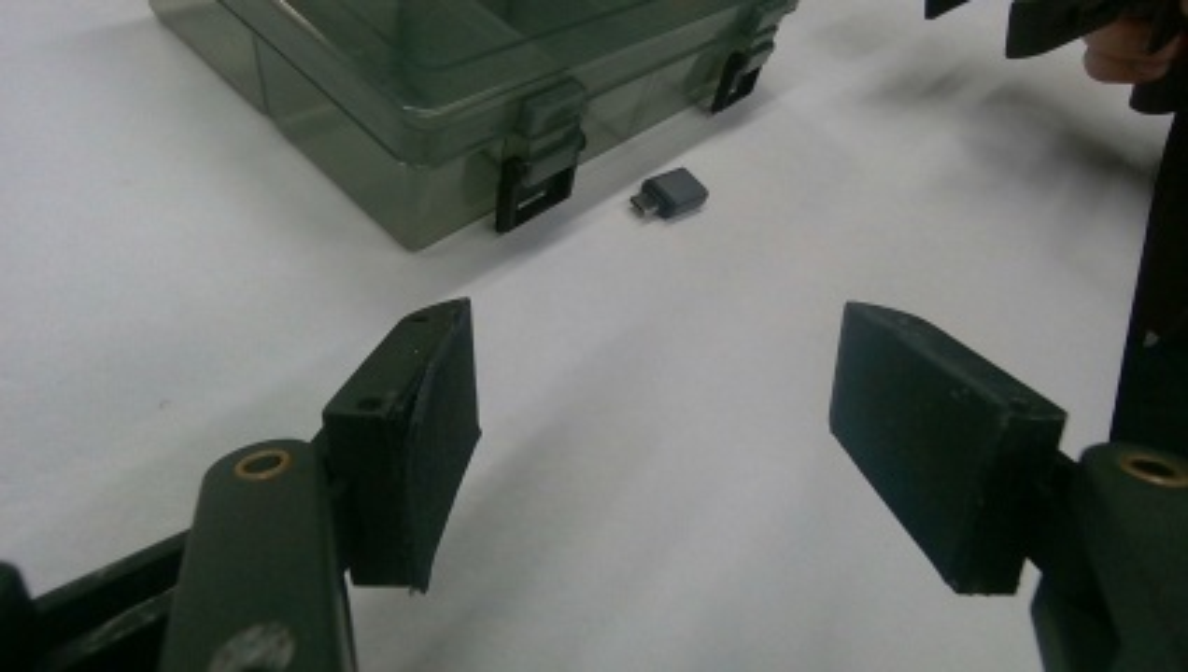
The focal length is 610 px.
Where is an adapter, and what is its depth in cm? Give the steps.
Location: (668, 194)
Opposite edges: (660, 174), (676, 216)
Size in pixels = √((676 - 660)² + (216 - 174)²) = 45 px
True size ≈ 1.5 cm
Distance from the camera = focal length · true size / size in pixels = 610 · 1.5 / 45 = 20.3 cm
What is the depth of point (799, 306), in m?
0.195
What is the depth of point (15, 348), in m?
0.123
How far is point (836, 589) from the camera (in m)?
0.141
